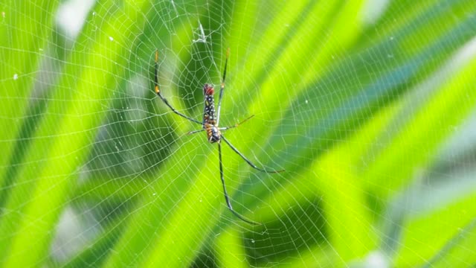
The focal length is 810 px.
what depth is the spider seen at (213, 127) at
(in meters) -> 0.465 meters.
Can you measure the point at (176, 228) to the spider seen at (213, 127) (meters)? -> 0.120 meters.
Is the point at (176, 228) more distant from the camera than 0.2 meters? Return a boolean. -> True
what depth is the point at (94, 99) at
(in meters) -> 0.354 meters.
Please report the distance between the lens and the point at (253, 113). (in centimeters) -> 38.0 centimeters.
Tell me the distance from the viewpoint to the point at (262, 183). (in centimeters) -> 36.9 centimeters.
